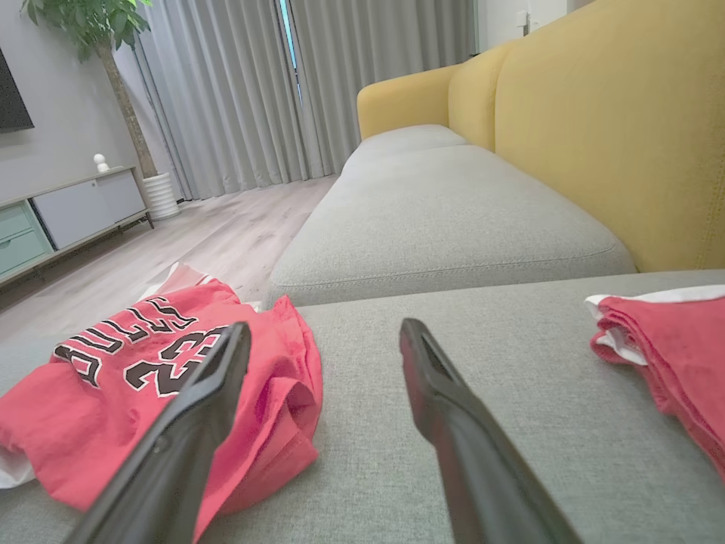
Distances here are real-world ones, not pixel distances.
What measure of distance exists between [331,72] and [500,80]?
2335 millimetres

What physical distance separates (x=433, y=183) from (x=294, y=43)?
3.024m

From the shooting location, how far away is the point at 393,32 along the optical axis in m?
3.192

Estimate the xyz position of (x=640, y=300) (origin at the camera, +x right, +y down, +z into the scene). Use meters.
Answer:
(0.177, 0.019, 0.255)

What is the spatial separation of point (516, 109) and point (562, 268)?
0.816 m

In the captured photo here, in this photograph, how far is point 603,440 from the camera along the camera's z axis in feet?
0.678

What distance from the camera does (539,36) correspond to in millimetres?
1053

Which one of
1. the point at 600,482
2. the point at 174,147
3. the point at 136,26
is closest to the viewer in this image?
the point at 600,482

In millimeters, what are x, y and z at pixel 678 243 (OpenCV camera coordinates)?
(403, -35, 514)

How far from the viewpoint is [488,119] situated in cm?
151.7

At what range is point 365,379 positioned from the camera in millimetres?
273

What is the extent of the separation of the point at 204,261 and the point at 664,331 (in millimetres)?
1903

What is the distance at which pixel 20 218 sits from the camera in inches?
70.14

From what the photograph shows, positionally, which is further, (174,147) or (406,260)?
(174,147)

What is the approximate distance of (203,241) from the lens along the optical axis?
223.3 centimetres

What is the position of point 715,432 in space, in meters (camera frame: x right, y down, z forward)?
(0.158, 0.072, 0.172)

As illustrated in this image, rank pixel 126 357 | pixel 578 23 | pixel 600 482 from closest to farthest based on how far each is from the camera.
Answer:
pixel 600 482, pixel 126 357, pixel 578 23

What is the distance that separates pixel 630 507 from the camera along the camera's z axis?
0.173m

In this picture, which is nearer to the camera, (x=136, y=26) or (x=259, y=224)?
(x=259, y=224)

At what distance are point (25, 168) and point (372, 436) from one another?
294.5 cm

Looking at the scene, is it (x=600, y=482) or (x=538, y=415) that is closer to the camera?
(x=600, y=482)

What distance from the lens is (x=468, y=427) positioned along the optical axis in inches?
2.79

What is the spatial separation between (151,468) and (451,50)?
3.726 m
